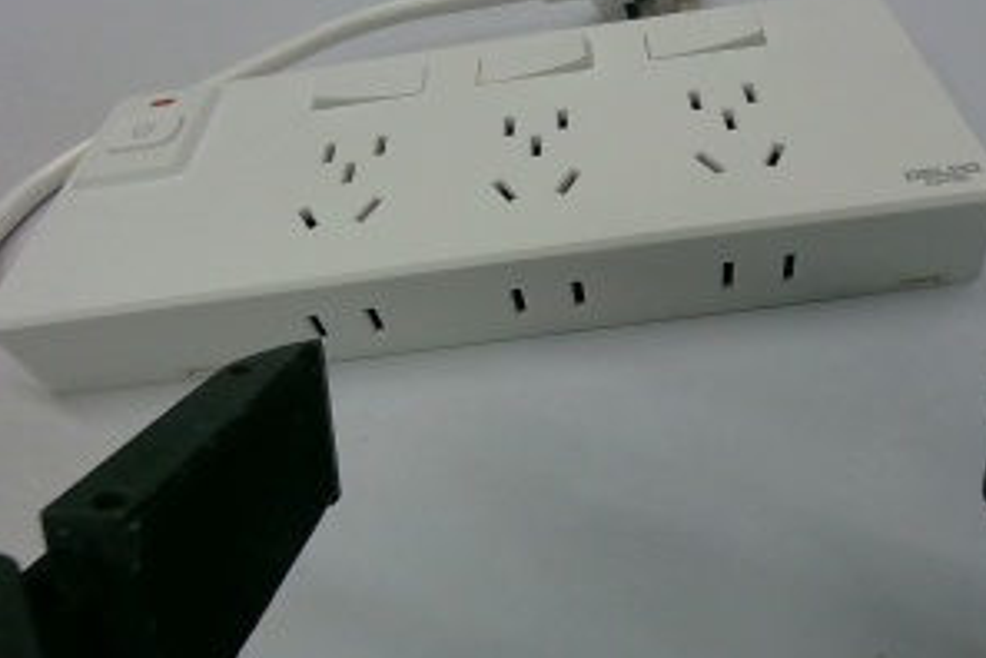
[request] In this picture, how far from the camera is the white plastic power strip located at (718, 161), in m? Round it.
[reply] 0.15 meters
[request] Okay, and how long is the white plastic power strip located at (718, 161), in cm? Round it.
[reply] 21 centimeters
